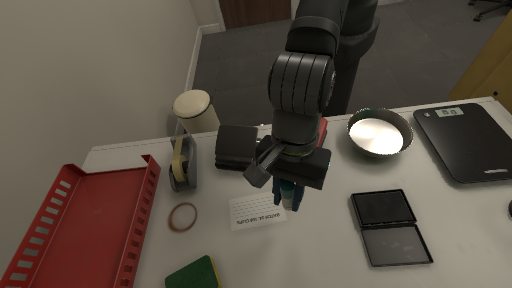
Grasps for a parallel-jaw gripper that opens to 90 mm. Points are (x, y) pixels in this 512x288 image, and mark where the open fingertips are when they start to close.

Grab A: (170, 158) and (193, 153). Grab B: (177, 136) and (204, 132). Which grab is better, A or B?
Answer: A

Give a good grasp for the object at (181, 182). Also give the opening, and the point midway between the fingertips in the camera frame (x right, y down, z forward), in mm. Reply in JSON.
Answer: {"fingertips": [[169, 160], [199, 157]], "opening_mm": 83, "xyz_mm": [-188, 39, 587]}

